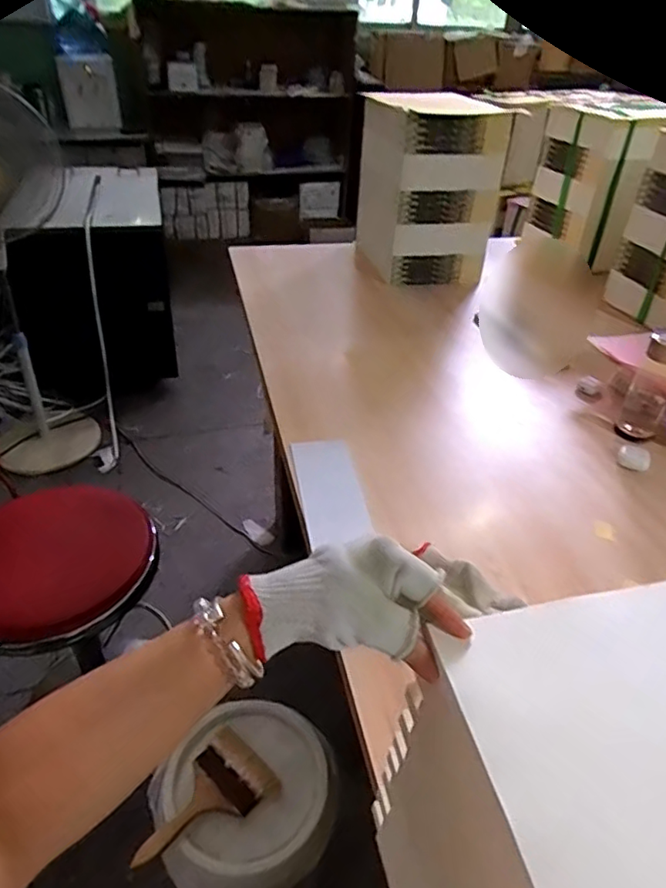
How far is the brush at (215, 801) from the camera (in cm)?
85.2
